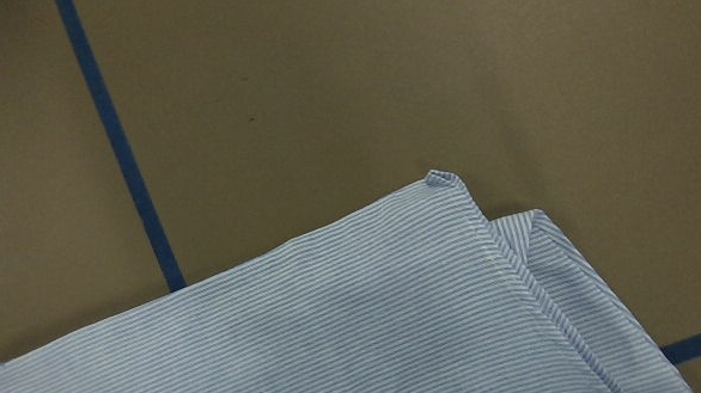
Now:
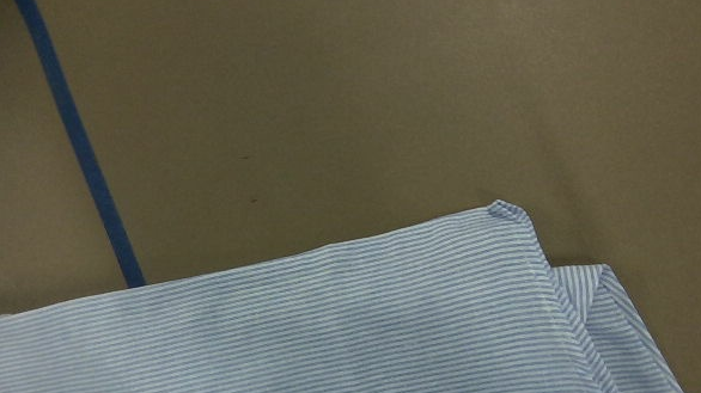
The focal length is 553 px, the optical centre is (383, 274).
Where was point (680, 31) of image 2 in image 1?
out of view
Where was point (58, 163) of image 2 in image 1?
[75, 67]
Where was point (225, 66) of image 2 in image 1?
out of view
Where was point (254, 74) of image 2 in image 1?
out of view
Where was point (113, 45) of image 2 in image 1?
out of view
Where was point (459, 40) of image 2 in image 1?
out of view
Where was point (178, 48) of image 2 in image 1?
out of view
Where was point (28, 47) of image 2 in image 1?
out of view
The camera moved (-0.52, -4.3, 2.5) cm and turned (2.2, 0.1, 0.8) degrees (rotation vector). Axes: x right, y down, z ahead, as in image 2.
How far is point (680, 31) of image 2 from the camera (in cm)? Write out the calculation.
Match in image 1: out of view, so can't triangulate
Depth by eye ≈ 23.3 cm
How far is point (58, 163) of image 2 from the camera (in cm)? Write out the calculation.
Match in image 1: (75, 67)
Lens distortion: small
Without the rotation = (75, 67) rotated by (-2.2, -0.1, -0.8) degrees = (75, 95)
Shift in y = 95 - 163 = -68 px
Pixels from centre = 95 - 274 = -179 px
Depth = (focal length × move down - pixels from centre × move ahead) / shift = (553 × (-4.3) - (-179) × 2.5) / (-68) = (-2377.9 - (-447.5)) / (-68) = -1930.4 / (-68) = 28.4 cm
